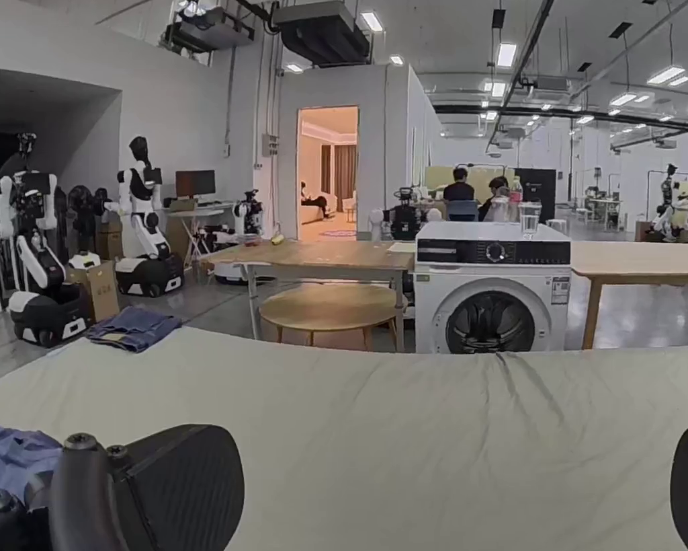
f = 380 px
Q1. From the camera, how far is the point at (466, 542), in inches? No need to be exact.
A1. I'd say 17in.

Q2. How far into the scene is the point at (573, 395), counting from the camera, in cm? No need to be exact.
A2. Depth: 71cm.

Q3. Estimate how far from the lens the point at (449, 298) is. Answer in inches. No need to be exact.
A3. Approximately 54in.

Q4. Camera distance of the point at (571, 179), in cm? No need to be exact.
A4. Around 658cm.

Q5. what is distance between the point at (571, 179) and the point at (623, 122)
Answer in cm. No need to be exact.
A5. Looks like 169cm.

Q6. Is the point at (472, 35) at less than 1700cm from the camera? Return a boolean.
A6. true

